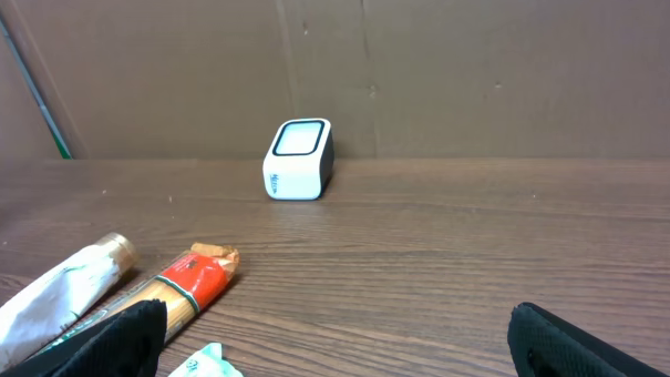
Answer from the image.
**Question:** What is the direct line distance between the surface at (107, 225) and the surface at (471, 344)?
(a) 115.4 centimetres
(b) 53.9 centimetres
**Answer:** (b)

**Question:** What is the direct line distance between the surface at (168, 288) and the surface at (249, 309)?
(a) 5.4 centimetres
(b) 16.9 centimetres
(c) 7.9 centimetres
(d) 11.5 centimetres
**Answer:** (c)

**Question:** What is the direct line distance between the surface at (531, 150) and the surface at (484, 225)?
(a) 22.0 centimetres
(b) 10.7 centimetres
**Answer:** (a)

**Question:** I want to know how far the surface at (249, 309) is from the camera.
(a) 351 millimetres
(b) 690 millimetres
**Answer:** (a)

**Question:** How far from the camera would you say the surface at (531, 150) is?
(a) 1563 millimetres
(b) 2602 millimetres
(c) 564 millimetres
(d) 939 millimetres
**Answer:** (c)

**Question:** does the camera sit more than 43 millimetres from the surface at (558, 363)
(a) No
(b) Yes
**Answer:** (b)

